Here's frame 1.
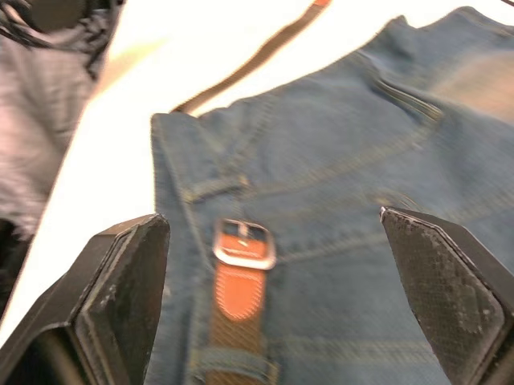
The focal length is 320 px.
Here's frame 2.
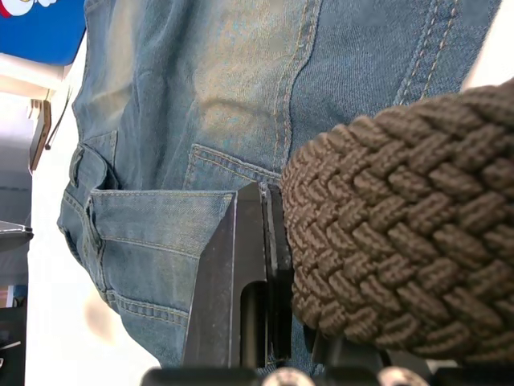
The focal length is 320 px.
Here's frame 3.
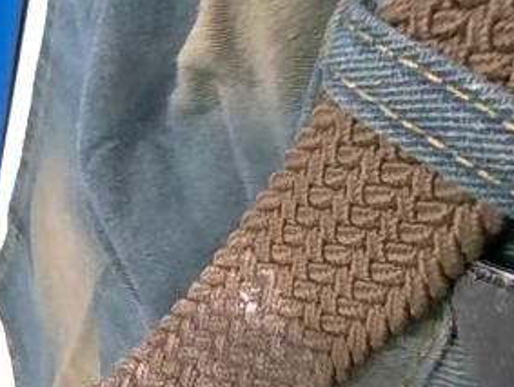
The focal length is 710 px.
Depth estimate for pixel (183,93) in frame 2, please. around 0.253 metres
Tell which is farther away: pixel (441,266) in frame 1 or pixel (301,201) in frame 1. pixel (301,201) in frame 1
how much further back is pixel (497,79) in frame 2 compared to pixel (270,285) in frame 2 around 0.046 metres
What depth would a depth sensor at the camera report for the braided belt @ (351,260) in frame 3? around 0.110 metres
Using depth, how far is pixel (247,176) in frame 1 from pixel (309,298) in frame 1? around 0.113 metres
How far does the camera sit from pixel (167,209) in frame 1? around 0.243 metres
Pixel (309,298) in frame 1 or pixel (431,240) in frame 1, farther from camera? pixel (309,298) in frame 1
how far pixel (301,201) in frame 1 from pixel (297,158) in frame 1 around 0.046 metres
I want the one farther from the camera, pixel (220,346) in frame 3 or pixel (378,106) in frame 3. pixel (220,346) in frame 3
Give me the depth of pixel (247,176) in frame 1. around 0.266 metres
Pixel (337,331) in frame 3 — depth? around 0.110 metres
